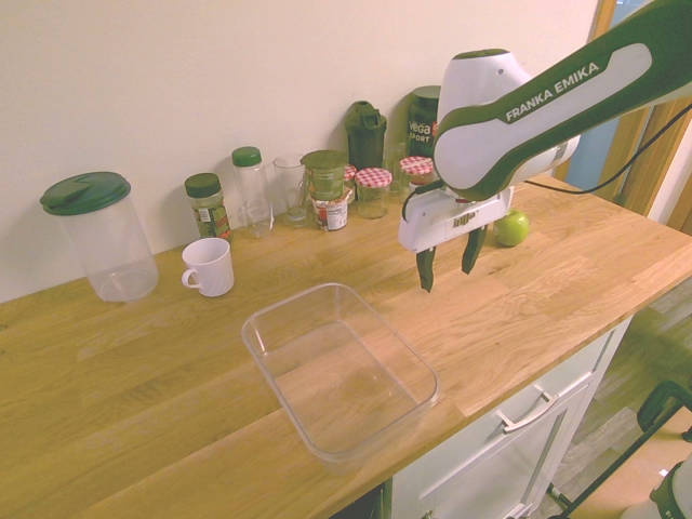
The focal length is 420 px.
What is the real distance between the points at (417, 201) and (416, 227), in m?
0.035
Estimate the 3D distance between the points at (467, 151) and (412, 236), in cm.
18.3
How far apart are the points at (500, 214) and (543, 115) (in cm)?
31.5
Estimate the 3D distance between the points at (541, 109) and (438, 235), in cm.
26.6
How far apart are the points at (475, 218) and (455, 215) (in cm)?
4.4
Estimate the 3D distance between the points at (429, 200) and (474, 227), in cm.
11.1
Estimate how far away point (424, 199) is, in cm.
57.8
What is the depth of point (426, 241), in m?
0.603
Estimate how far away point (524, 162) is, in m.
0.398
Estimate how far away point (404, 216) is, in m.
0.576
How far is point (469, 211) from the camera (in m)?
0.622
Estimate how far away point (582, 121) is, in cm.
34.4
